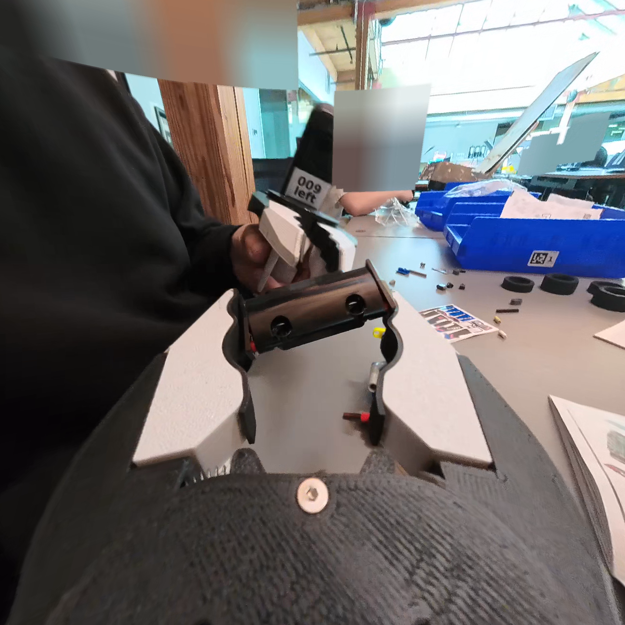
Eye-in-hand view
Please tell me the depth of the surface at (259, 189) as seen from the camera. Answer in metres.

1.60

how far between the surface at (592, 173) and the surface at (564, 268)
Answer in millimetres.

3135

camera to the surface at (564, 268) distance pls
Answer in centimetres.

49

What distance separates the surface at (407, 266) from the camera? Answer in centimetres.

56

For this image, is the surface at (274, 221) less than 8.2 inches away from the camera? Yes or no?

yes

